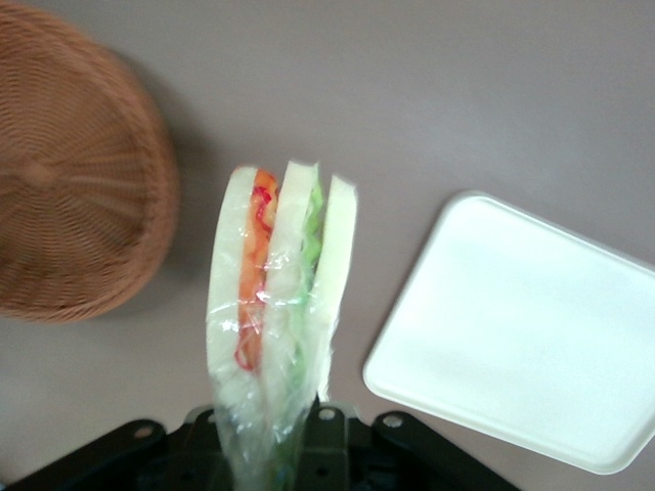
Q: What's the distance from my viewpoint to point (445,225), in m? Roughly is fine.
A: 0.42 m.
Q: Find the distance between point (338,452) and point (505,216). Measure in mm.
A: 386 mm or so.
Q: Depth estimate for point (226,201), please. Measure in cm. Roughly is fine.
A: 12 cm.
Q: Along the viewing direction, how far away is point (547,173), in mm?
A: Close to 409 mm.
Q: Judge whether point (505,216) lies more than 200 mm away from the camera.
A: yes
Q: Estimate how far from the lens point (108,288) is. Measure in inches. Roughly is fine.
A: The camera is 16 in from point (108,288).
